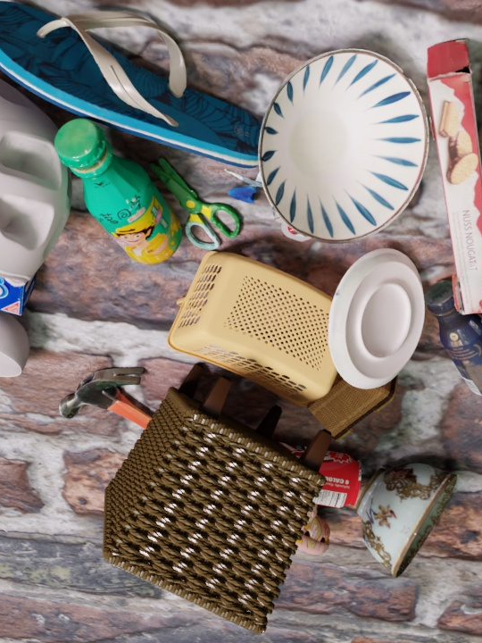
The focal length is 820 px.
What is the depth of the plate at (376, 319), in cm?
89.5
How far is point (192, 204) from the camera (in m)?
0.89
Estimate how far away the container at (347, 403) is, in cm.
102.7
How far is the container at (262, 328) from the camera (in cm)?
93.6
